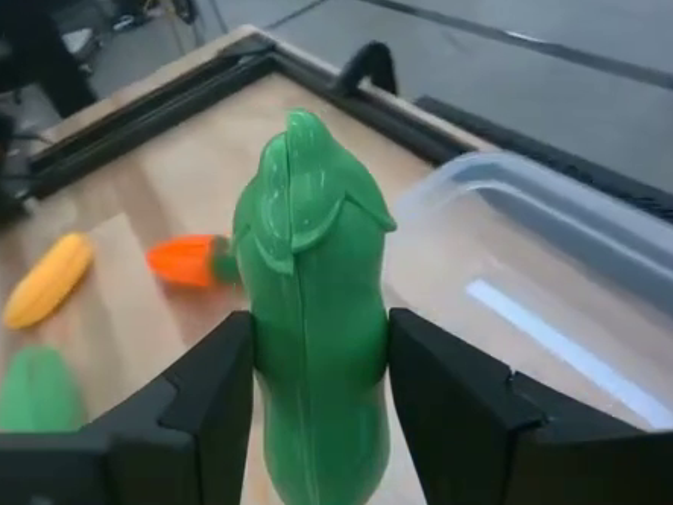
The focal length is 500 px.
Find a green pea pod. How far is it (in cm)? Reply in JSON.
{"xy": [313, 222], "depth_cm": 9.1}
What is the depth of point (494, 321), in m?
0.274
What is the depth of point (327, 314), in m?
0.094
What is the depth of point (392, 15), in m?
2.584
